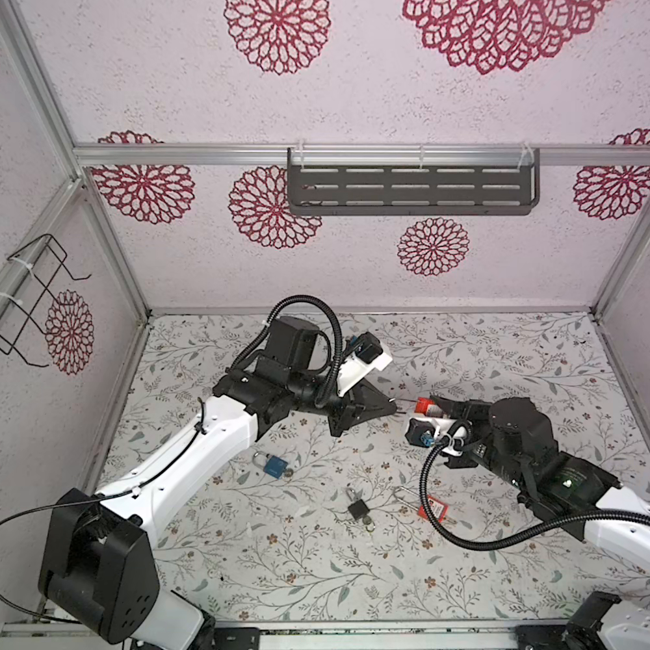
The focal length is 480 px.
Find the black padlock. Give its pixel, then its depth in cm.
(359, 507), 90.7 cm
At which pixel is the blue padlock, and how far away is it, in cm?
(275, 467), 95.7 cm
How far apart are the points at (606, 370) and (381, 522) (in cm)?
64.7
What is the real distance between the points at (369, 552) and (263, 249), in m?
0.702
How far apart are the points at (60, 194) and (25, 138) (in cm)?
11.2
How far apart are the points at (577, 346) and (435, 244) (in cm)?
42.4
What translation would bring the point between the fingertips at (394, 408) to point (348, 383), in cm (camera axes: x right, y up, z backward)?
-7.0, 4.2, 6.7
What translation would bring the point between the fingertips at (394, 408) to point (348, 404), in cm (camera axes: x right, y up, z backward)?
-7.0, 1.4, 8.2
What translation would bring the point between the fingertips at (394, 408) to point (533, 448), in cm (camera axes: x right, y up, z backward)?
14.6, -2.8, 17.7
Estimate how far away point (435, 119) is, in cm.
90.7
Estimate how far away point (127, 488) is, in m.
0.459
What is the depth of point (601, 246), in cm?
114.0
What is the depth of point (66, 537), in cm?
43.5
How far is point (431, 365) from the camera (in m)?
1.132
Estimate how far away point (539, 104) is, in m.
0.892
